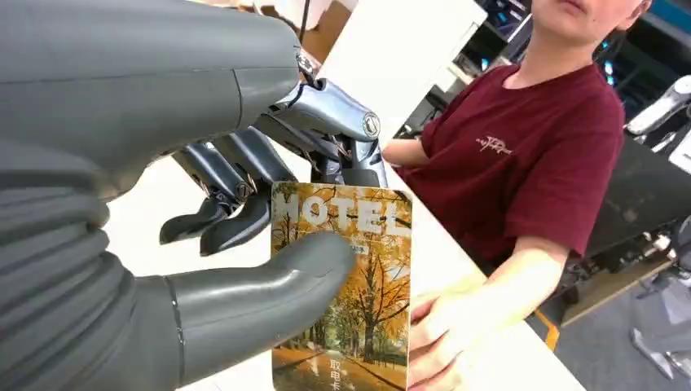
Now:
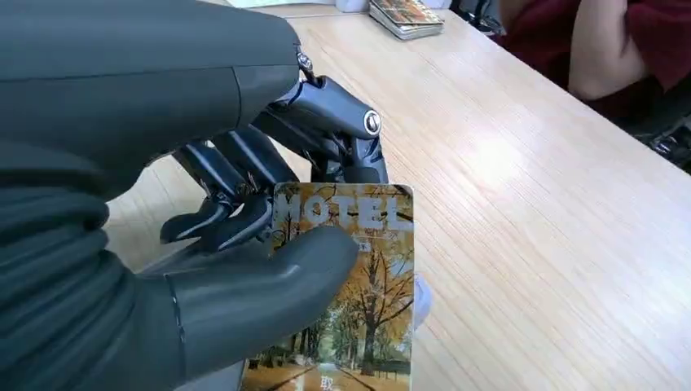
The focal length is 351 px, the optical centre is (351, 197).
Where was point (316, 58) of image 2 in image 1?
hidden
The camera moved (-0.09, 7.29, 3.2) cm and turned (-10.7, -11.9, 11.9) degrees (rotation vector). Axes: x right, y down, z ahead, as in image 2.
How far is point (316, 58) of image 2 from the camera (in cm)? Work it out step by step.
In image 1: hidden, so can't triangulate
Depth by eye ≈ 28.4 cm
